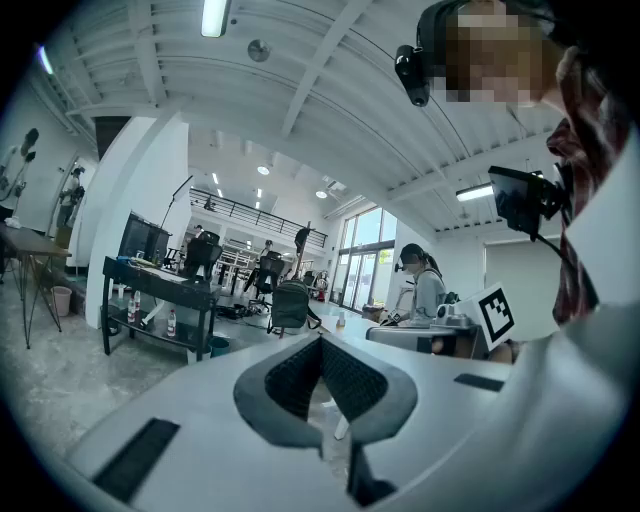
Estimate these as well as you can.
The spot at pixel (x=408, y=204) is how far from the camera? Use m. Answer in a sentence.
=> Its depth is about 2.57 m.
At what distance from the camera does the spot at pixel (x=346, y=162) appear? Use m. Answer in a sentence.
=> I'd estimate 2.02 m.
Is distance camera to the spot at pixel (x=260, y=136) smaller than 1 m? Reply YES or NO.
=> NO
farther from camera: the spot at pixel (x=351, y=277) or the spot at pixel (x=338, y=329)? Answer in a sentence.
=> The spot at pixel (x=351, y=277) is further.
